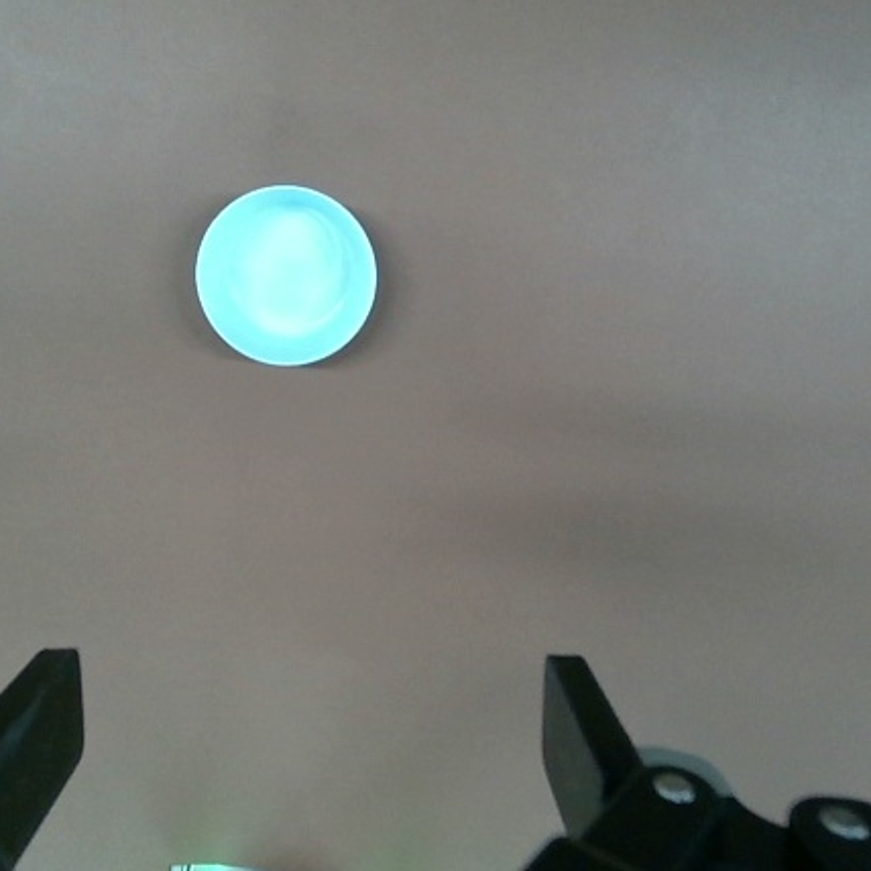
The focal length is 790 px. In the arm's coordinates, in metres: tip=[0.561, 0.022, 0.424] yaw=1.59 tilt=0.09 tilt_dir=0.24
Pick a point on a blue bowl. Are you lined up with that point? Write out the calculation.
Blue bowl: pixel (287, 277)
Where the gripper would land: (339, 349)
Gap right in the image ≈ -0.035 m
Gap up in the image ≈ 0.055 m
Image right, in the arm's axes = (cos(yaw), sin(yaw)) = (cos(1.59), sin(1.59)) = (-0.019, 1.000)
Image up, in the arm's axes = (-sin(yaw), cos(yaw)) = (-1.000, -0.019)
Move = gap right × image right + gap up × image up = -0.035 × (-0.019, 1.000) + 0.055 × (-1.000, -0.019) = (-0.054, -0.036) m
Goal = tip + move = (0.561, 0.022) + (-0.054, -0.036) = (0.507, -0.014) m
Length of the move = √((-0.054)² + (-0.036)²) = 0.065 m
Lined up (within 0.02 m)? 0.065 ≥ 0.02, so no
